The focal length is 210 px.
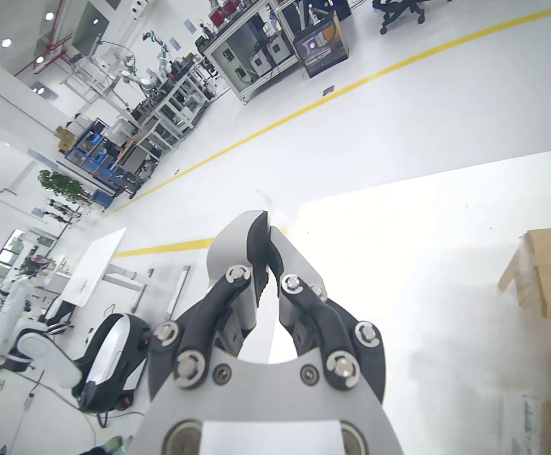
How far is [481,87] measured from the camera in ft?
3.623

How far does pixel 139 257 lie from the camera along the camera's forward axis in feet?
8.612

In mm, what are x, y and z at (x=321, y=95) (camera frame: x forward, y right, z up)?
(2074, 546, 1388)

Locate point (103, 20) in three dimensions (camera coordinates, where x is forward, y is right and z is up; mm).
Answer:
(4650, -4283, 5410)

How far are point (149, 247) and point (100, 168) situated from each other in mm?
3928

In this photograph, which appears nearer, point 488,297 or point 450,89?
point 488,297

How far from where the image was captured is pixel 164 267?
2163 millimetres

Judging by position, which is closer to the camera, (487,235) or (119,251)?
(487,235)

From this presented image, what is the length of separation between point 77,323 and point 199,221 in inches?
102.06

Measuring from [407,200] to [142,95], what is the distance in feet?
19.380

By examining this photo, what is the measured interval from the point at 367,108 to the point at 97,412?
2953 millimetres

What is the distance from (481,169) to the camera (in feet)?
1.213

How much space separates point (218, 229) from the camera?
1936 mm

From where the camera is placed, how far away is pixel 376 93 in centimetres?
160.9

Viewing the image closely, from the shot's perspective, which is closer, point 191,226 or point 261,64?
point 191,226

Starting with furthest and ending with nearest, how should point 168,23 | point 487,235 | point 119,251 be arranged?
point 168,23
point 119,251
point 487,235

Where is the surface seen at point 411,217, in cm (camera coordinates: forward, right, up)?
(40.9, 29.1, 2.5)

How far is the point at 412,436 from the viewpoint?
0.255 m

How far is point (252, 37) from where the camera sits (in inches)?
108.47

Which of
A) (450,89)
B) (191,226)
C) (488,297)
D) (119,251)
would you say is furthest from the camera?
(119,251)

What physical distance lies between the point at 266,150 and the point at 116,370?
2.234 meters

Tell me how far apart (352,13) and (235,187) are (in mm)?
3177

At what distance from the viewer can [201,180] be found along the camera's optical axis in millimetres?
2716
